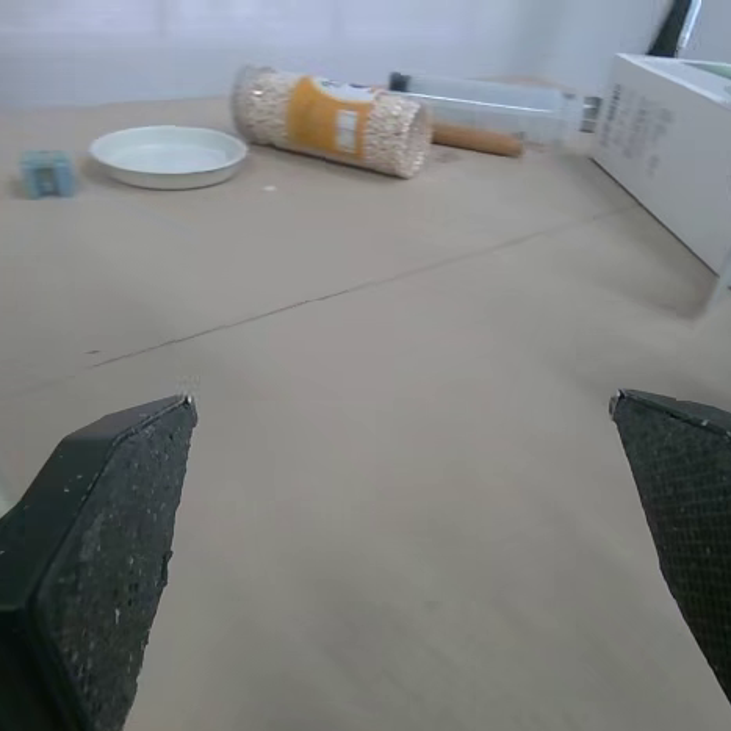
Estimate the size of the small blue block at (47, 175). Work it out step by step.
Actual span ≈ 2.9 cm
Endpoints: (46, 150), (48, 195)
Span in the image = √((48 - 46)² + (195 - 150)²) = 45 px
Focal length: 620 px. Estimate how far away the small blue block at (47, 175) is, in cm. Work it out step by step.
Depth = focal length × actual span / span in the image = 620 × 2.9 / 45 = 40.0 cm
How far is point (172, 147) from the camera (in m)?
0.446
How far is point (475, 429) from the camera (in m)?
0.235
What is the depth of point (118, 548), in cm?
7.0
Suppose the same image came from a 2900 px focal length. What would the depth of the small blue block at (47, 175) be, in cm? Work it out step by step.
Depth = focal length × actual span / span in the image = 2900 × 2.9 / 45 = 186.9 cm
